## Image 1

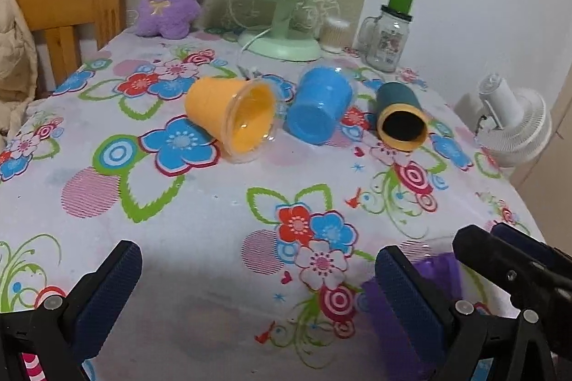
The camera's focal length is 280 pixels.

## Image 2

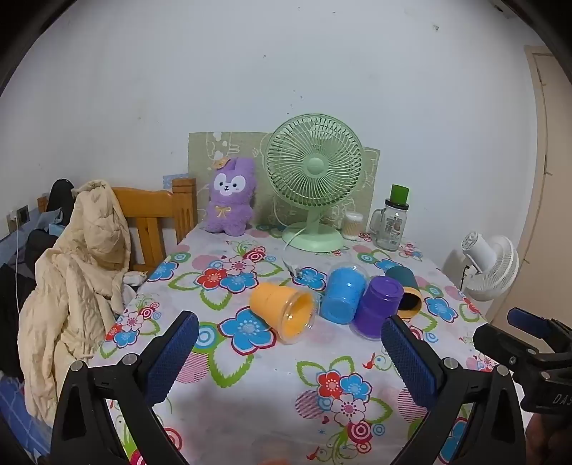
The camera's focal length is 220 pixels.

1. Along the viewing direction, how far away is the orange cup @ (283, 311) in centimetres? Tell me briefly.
Somewhere near 26.0 cm.
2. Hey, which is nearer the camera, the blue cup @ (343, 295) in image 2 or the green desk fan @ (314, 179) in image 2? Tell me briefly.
The blue cup is in front.
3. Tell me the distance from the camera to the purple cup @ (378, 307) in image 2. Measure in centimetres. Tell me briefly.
Approximately 27.8 cm.
